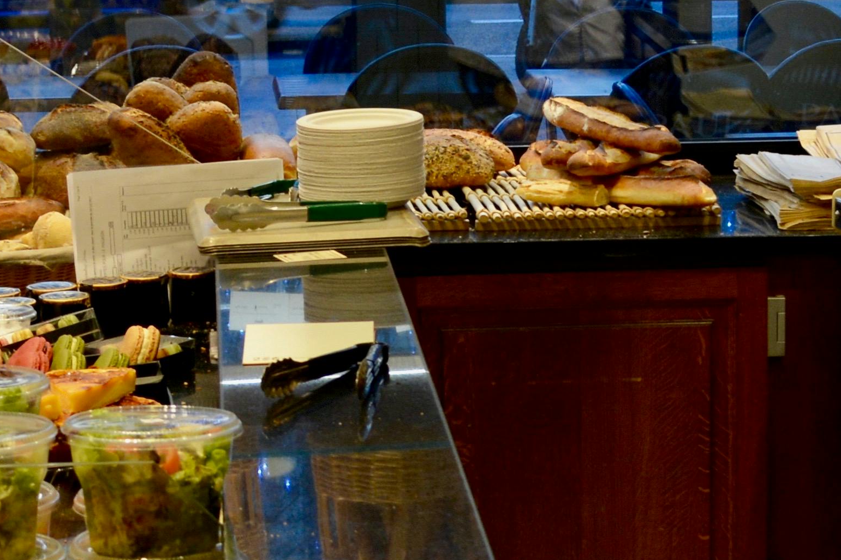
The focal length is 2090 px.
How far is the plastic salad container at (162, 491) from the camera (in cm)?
223.2
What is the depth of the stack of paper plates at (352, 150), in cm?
409.8
